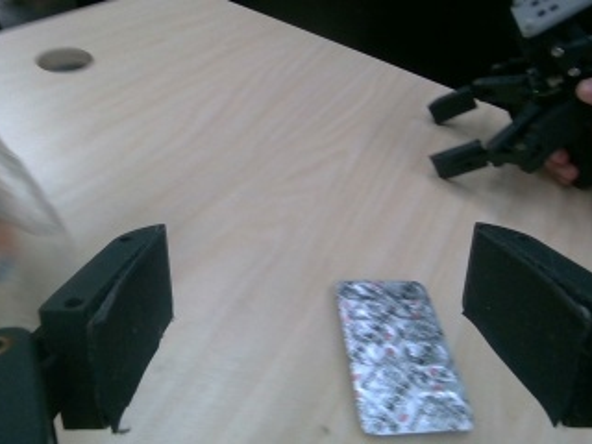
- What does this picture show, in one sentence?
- It shows a gripper's-eye view of a light wooden table with a small patterned packet lying on it and a second dark gripper in the background.
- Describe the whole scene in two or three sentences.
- A flat packet with a mottled silvery pattern and small reddish spots lies on a pale wood-grain tabletop, between two dark gripper fingers. Another dark gripper with a person's fingers beside it is at the upper right, and a round hole is in the table at the upper left. A blurry, pale object is partly visible at the left edge.
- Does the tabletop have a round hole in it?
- Yes, it does.
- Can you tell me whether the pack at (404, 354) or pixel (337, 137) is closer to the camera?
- The pack at (404, 354).
